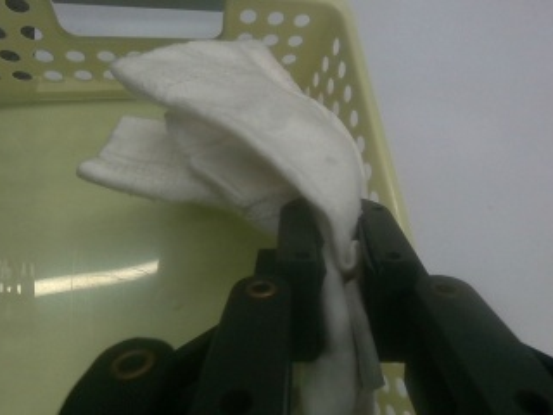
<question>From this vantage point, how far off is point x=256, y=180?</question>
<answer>Point x=256, y=180 appears at a camera distance of 4.5 in.</answer>
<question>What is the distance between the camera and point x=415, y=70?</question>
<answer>The camera sees point x=415, y=70 at a depth of 12.2 in.</answer>
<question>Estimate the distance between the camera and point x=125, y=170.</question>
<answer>The picture puts point x=125, y=170 at a depth of 5.2 in.</answer>
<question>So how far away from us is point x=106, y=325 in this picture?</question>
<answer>The distance from the camera to point x=106, y=325 is 8.1 in.</answer>
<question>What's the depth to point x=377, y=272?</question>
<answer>The range from the camera to point x=377, y=272 is 3.0 in.</answer>
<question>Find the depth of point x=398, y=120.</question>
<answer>The picture puts point x=398, y=120 at a depth of 11.5 in.</answer>
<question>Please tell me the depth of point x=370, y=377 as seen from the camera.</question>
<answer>Looking through the camera, point x=370, y=377 is about 2.9 in away.</answer>
